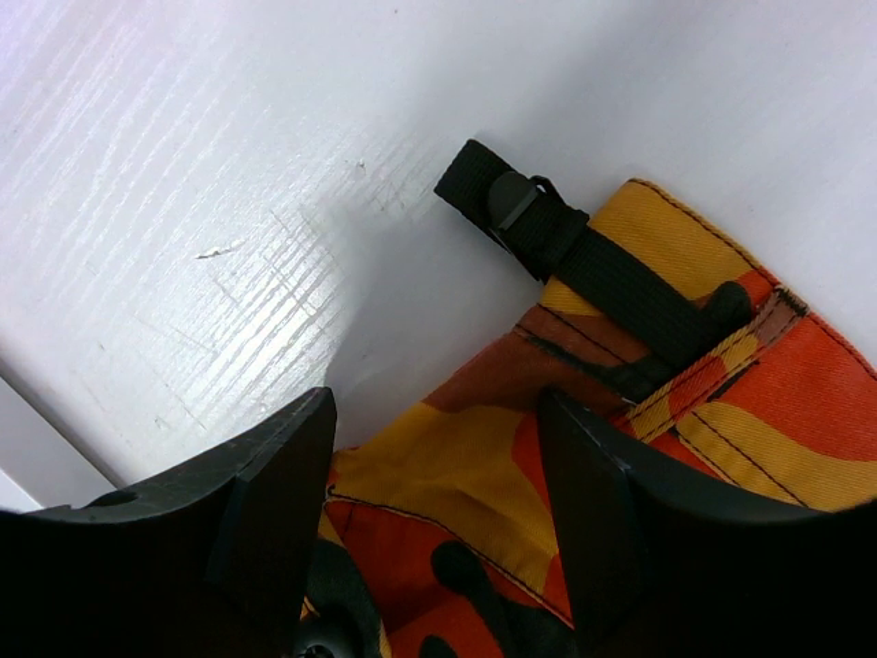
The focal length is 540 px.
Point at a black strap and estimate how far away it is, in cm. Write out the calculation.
Pixel: (515, 209)
Endpoints: (456, 157), (696, 358)
Apparent span = √((696 − 456)² + (358 − 157)²) = 313 px
Actual span ≈ 7.4 cm
Depth = focal length × actual span ÷ apparent span = 540 × 7.4 ÷ 313 = 12.8 cm
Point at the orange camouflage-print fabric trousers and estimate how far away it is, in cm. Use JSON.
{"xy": [436, 549], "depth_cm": 13.8}
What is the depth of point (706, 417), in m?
0.13
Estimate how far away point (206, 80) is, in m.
0.13
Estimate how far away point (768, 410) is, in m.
0.13
